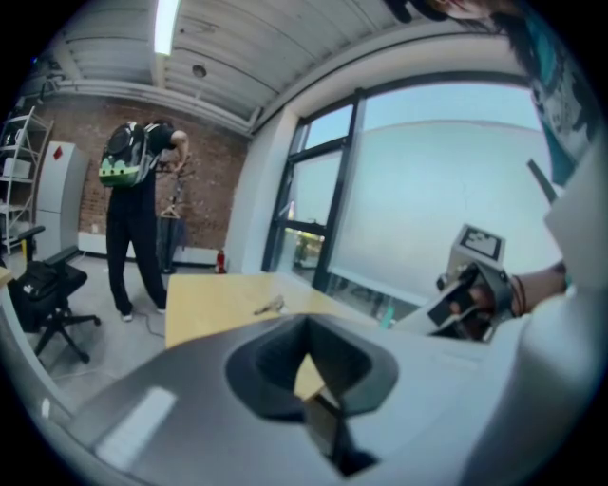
**What's the distance to the spot at x=409, y=206 from the camera position? I need it in cm.**
79 cm

**What is the distance between the spot at x=229, y=172 and the spot at x=195, y=249, measured point to point? I need it in cm.**
152 cm

**Tell me if the spot at x=226, y=221 is nearer to the camera than 120 cm. Yes or no?**
no

**please estimate depth for the spot at x=333, y=214
I need it in cm.**
110 cm

**Which object has the greater depth, the spot at x=328, y=202 or the spot at x=378, y=165?**
the spot at x=328, y=202

**The spot at x=195, y=249 is how far from the camera? I need it in cm.**
216 cm

**How far back from the lens is the spot at x=229, y=172? I need it in cm.**
231 cm

**If you measured straight from the spot at x=328, y=202 to the spot at x=333, y=214 with a ruler, what would you get? I need it in cm.**
29 cm

